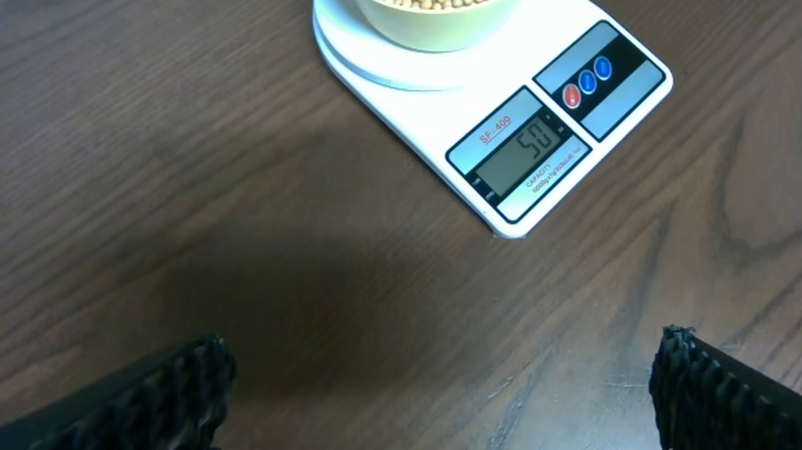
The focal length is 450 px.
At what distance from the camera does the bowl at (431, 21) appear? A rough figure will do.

roughly 21 cm

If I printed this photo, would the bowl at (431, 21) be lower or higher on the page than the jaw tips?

higher

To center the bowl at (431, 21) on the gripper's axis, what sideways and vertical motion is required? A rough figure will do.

1 cm left; 6 cm up

